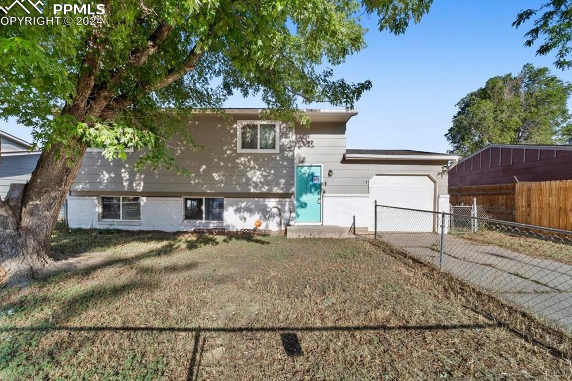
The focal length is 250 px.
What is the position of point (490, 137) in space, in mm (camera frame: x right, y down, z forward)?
(16240, -4237, 19652)

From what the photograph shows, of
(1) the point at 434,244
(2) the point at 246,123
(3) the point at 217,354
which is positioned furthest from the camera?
(2) the point at 246,123

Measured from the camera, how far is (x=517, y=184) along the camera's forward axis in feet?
28.7

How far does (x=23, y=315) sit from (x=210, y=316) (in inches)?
89.4

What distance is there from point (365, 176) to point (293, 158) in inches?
101

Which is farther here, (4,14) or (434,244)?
(434,244)

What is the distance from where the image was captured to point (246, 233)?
26.7 ft

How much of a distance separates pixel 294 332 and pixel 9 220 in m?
5.21

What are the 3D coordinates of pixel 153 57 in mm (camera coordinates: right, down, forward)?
(-2594, -2602, 4789)

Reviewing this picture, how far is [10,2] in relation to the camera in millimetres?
2689

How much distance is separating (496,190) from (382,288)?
30.7ft

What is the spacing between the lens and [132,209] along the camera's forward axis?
858cm

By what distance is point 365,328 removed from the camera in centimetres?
272

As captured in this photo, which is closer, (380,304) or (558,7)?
(380,304)

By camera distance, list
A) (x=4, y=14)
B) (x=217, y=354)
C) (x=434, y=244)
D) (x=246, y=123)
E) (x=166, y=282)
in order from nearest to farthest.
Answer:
1. (x=217, y=354)
2. (x=4, y=14)
3. (x=166, y=282)
4. (x=434, y=244)
5. (x=246, y=123)

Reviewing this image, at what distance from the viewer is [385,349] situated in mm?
2389

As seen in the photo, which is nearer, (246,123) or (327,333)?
(327,333)

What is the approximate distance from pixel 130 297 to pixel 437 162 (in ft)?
30.4

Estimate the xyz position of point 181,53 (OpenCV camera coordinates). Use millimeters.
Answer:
(-2171, -2835, 5069)

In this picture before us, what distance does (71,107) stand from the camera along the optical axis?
4.11 m

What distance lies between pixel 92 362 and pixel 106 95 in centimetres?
418

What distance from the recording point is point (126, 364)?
7.11 ft

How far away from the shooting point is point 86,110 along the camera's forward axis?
421cm
